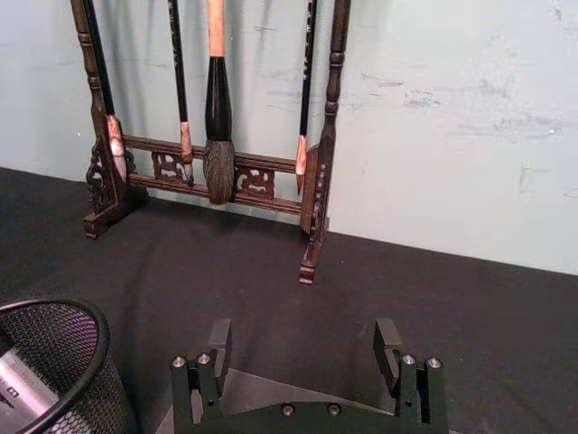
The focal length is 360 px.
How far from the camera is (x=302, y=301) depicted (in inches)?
12.99

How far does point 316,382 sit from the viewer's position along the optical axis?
0.26 m

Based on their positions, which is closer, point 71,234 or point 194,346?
point 194,346

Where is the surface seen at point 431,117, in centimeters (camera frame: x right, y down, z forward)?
(13.8, -9.6, 33.9)

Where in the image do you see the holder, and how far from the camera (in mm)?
(63, 357), 209 mm

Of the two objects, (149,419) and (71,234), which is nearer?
(149,419)

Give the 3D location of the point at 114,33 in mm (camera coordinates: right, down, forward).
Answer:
(-195, -207, 398)

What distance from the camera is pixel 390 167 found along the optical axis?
374 mm

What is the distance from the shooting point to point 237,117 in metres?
0.40

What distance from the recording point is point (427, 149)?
0.35 m

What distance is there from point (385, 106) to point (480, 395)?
258 millimetres

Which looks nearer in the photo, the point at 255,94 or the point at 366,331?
the point at 366,331

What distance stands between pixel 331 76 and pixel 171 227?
258mm

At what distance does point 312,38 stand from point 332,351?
0.813ft

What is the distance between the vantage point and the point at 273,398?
0.811ft

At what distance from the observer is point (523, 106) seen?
12.35 inches

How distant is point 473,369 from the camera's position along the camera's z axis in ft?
0.89

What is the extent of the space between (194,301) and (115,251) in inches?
4.92
